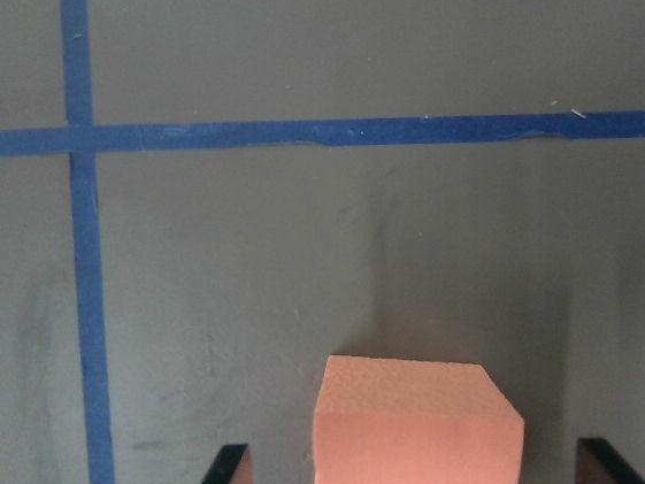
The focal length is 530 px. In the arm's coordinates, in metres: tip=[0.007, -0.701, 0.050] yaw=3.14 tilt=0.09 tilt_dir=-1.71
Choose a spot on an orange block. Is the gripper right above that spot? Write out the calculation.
Orange block: at (420, 438)
Going straight down, the gripper lands at: (410, 453)
Gap right in the picture: about 0.002 m
Gap up in the picture: about 0.008 m
Picture right, in the arm's axes = (cos(yaw), sin(yaw)) = (cos(3.14), sin(3.14)) = (-1.000, 0.002)
Picture up, in the arm's axes = (-sin(yaw), cos(yaw)) = (-0.002, -1.000)
Move = gap right * picture right + gap up * picture up = 0.002 * (-1.000, 0.002) + 0.008 * (-0.002, -1.000) = (-0.002, -0.008) m
Goal = tip + move = (0.007, -0.701) + (-0.002, -0.008) = (0.005, -0.709) m
Distance to move = sqrt((-0.002)^2 + (-0.008)^2) = 0.008 m
Lined up (within 0.02 m)? 0.008 < 0.02, so yes
